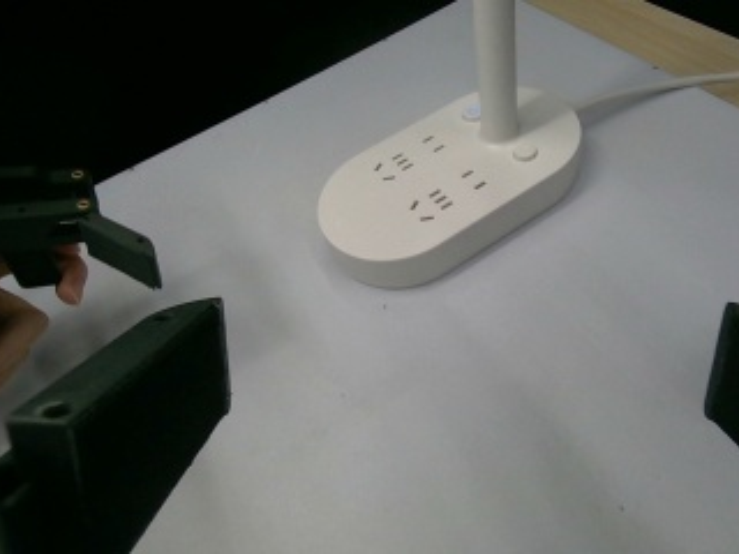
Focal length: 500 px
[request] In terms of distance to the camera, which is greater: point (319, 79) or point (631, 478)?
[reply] point (319, 79)
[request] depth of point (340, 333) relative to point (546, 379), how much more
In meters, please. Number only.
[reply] 0.048
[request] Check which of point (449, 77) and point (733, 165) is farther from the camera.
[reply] point (449, 77)
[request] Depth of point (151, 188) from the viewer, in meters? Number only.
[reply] 0.421
